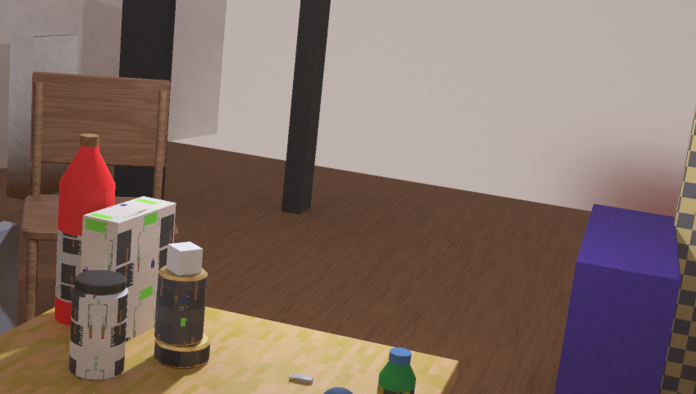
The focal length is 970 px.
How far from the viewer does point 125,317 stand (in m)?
1.400

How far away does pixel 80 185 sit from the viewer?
5.030ft

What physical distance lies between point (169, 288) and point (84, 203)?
223 mm

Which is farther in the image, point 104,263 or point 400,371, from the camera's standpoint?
point 104,263

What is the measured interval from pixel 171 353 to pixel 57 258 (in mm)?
277

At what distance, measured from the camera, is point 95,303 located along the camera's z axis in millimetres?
1360

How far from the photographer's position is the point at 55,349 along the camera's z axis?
4.884ft

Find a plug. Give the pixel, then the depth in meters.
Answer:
(301, 378), 1.460 meters

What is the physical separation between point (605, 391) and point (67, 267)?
1509mm

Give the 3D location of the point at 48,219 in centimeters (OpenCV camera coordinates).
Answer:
(-87.1, 6.6, 281.6)

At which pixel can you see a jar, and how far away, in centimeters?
[98,325], 136.9 centimeters

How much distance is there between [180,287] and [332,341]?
1.054 ft

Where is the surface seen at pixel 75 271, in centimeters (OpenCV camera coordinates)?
(-44.0, 12.0, 156.3)

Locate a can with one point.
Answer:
(180, 308)

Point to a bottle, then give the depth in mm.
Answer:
(397, 373), 1301 mm

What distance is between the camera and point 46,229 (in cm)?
271.9

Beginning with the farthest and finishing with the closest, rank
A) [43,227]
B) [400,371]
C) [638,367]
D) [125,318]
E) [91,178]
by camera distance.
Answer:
[43,227], [638,367], [91,178], [125,318], [400,371]

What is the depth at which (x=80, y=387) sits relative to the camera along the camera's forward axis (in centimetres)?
137.0

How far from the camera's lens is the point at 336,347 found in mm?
1613

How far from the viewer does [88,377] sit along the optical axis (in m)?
1.386

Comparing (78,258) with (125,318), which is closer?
(125,318)
